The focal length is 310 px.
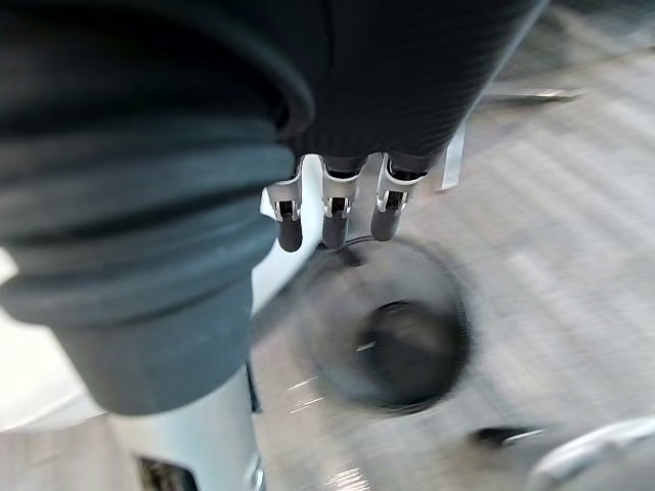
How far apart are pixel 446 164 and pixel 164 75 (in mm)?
708

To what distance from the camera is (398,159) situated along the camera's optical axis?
4.03 inches

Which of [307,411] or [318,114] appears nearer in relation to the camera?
[318,114]

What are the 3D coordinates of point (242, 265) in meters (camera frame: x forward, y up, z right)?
(0.061, -0.001, -0.015)

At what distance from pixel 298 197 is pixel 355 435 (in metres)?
0.561

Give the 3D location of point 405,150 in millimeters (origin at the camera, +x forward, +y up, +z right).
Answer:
(79, 28, 22)

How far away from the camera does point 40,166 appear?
4.2 centimetres

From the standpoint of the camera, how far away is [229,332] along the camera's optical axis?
64 mm

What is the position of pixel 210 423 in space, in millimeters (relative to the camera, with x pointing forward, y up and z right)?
(64, -34, -22)

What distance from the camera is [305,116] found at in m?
0.061

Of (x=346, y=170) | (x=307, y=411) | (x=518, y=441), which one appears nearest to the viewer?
(x=346, y=170)

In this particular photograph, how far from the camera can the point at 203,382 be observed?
6.1 centimetres

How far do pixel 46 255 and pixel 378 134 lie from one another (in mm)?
66

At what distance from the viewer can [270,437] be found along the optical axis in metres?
0.648

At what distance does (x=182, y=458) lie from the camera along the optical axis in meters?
0.062

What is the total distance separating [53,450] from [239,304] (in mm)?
1219

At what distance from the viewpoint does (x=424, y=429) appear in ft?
1.725

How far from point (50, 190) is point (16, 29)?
2.0 centimetres

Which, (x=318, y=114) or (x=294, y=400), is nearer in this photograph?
(x=318, y=114)

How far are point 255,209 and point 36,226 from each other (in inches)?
1.32

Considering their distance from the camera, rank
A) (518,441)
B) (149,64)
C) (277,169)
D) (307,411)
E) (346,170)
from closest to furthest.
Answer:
(149,64)
(277,169)
(346,170)
(518,441)
(307,411)

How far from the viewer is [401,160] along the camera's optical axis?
0.102 meters

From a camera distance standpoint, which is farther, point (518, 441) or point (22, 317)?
point (518, 441)
